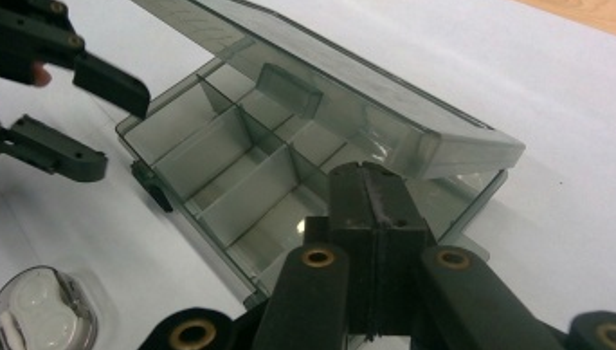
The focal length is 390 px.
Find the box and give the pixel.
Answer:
[251, 168]

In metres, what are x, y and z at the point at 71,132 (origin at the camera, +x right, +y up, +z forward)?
(-0.188, 0.034, 0.319)

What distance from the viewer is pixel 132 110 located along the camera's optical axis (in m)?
0.227

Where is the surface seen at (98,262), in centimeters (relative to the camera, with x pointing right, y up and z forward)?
(-13.0, -5.4, 24.8)

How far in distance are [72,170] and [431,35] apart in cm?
27.0

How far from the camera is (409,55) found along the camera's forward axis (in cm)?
30.5

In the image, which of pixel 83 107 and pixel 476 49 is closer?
pixel 476 49

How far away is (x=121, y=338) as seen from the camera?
218mm

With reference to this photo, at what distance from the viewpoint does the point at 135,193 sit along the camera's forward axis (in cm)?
27.3

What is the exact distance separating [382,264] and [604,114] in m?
0.252

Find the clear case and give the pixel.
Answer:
[40, 320]

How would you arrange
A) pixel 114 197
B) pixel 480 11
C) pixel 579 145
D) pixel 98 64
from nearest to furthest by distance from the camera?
pixel 98 64, pixel 579 145, pixel 114 197, pixel 480 11

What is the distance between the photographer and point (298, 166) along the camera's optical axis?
23.2 cm

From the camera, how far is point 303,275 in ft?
0.218

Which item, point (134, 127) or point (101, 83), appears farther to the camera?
point (134, 127)

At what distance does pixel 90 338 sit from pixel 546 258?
0.816 ft

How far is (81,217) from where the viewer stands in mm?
269

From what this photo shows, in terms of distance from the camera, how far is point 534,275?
198 millimetres

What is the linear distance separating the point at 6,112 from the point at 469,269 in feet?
1.334
